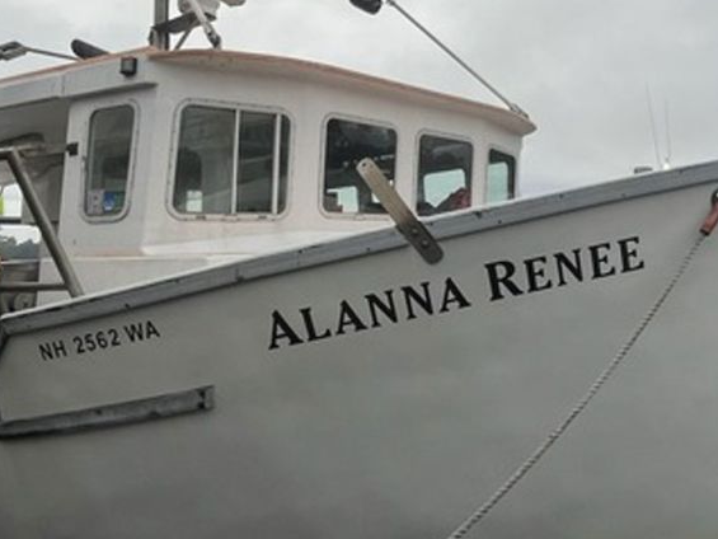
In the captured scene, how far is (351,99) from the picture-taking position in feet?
16.7

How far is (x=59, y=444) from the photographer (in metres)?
4.27

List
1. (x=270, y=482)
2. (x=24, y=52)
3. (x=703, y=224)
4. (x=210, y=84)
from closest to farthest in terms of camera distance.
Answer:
(x=703, y=224)
(x=270, y=482)
(x=210, y=84)
(x=24, y=52)

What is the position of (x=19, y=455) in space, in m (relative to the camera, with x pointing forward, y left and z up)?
(4.42, 1.74, -0.97)

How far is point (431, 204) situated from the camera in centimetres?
550

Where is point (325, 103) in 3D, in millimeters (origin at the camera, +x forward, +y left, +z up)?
(5026, 193, 1055)

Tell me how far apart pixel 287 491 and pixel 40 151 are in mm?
3423

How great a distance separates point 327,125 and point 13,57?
3.37 meters

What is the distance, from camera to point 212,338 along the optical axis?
3.80 meters

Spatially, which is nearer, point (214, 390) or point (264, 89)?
point (214, 390)

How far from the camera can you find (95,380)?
13.5 ft

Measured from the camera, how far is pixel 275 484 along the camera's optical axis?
151 inches

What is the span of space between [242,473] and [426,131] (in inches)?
105

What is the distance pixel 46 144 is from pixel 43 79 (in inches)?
40.4

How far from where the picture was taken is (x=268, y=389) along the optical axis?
3.75 meters

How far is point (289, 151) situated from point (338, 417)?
77.1 inches

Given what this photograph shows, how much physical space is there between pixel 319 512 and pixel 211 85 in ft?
8.39

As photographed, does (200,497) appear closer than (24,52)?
Yes

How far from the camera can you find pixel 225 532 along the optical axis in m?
3.98

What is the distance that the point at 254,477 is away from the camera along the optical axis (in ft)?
12.6

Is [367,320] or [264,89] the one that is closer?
[367,320]

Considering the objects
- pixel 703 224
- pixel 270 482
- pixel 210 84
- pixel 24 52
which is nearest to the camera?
pixel 703 224

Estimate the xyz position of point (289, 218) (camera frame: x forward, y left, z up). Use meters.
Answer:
(4.96, 0.41, 0.32)
